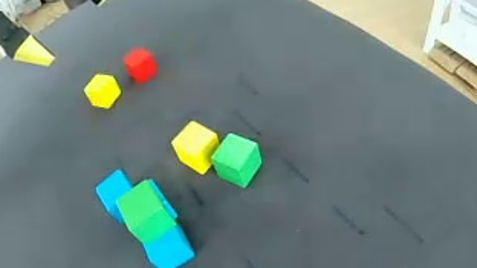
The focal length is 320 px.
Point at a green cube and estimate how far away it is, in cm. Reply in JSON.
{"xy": [236, 158], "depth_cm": 26.3}
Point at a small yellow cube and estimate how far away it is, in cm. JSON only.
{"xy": [103, 92], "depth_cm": 33.8}
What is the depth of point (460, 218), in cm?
25.4
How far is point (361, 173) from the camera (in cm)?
28.4
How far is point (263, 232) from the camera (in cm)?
25.9
